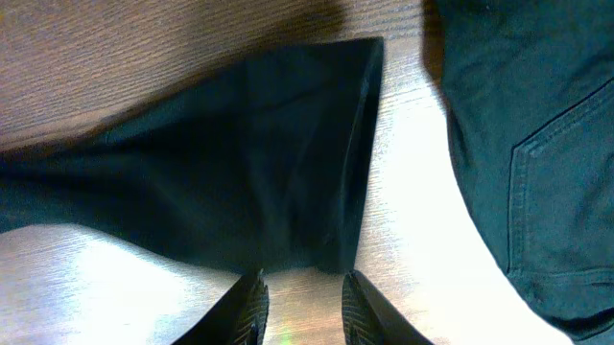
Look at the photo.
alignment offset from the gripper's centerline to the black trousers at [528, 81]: Right: 0.128 m, up: 0.045 m.
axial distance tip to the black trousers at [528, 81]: 0.111 m.
